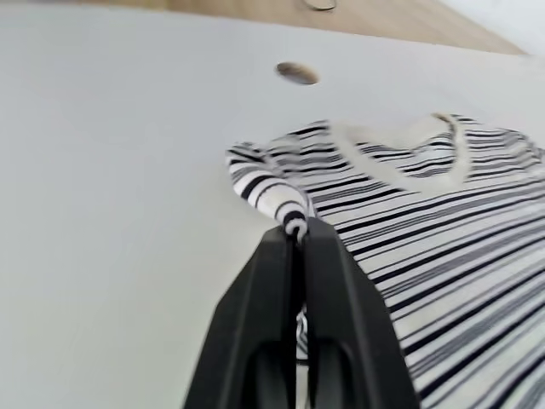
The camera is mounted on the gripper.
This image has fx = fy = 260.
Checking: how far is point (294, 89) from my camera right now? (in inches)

I'd say 11 inches.

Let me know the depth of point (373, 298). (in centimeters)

Depth: 6 centimeters.

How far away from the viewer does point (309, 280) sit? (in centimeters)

6 centimeters.

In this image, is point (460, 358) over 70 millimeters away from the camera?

yes

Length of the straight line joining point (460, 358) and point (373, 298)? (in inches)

I'd say 5 inches.

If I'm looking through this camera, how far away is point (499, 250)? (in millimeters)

The camera is 191 millimeters from point (499, 250).

